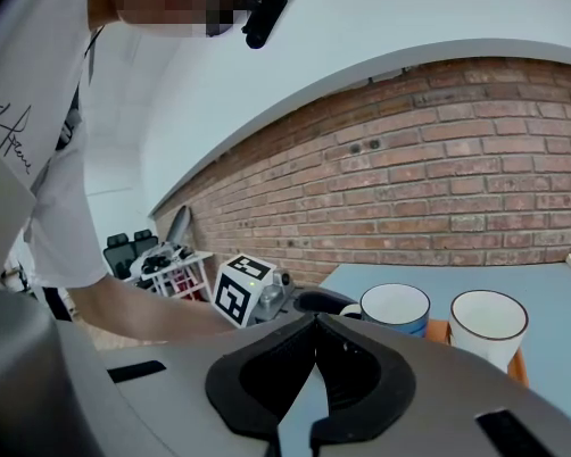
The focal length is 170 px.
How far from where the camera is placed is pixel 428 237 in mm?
438

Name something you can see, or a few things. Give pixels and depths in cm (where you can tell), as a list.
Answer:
- brick wall (490,180)
- white cup (488,323)
- blue cup (395,307): 14.7 cm

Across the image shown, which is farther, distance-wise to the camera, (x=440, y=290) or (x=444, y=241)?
(x=444, y=241)

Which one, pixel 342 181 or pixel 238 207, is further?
pixel 238 207

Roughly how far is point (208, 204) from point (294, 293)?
4.317 feet

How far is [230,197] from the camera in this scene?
44.00 inches

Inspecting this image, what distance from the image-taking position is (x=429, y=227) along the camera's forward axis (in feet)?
1.41

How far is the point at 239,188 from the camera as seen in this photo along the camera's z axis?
1.03m

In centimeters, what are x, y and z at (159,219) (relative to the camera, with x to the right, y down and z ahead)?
(-230.1, -16.0, 287.8)

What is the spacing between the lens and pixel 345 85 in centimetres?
46.4

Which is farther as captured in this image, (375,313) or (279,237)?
(279,237)

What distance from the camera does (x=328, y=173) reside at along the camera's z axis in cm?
63.4

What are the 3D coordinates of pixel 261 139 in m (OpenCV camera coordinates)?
(-0.134, -0.452, 0.829)

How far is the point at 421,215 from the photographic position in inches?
17.39

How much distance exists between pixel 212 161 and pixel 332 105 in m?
0.95

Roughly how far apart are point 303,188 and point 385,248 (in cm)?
41.4

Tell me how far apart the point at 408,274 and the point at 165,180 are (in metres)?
2.24

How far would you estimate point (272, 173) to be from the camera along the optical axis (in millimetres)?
828
